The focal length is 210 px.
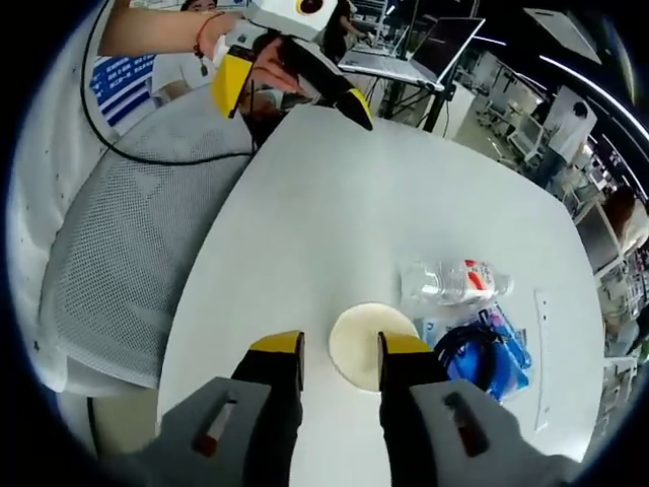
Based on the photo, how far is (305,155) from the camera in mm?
371

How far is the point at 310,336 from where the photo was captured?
20.7 cm

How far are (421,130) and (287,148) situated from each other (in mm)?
386

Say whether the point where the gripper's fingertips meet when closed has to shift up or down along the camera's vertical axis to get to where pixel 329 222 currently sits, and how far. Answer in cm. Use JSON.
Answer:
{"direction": "up", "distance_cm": 7.5}

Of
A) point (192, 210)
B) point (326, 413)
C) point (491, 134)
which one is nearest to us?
point (326, 413)

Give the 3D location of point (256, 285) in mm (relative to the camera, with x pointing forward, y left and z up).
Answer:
(230, 91, -56)

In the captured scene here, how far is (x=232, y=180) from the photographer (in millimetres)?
323

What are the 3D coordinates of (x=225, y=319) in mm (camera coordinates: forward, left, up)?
(201, 121, -90)

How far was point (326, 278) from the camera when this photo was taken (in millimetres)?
247

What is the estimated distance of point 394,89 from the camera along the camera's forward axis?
1190 millimetres

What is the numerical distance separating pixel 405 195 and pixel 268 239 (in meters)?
0.23

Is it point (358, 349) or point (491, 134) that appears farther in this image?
point (491, 134)

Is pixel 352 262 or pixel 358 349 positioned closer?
pixel 358 349

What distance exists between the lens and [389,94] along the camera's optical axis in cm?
125.6

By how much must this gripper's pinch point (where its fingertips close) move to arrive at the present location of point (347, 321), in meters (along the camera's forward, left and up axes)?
(0.018, 0.003, -0.005)

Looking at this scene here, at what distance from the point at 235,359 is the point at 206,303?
0.07m

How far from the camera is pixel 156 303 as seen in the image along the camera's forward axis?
189 millimetres

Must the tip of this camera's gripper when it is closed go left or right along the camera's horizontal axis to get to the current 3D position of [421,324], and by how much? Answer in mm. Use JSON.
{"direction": "right", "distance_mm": 79}

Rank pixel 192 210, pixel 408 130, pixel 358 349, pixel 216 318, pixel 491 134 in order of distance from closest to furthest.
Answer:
pixel 358 349 → pixel 216 318 → pixel 192 210 → pixel 408 130 → pixel 491 134

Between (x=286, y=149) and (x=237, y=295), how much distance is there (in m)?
0.28

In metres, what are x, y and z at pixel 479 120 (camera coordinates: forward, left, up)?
(3.250, -3.021, 2.455)

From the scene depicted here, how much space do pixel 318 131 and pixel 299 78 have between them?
0.25 m

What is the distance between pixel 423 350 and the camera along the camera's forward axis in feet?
0.26

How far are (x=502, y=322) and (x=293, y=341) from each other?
10.89 inches

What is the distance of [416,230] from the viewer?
1.004ft

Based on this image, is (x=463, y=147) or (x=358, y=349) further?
(x=463, y=147)

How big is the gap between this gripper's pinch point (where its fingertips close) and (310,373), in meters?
0.11
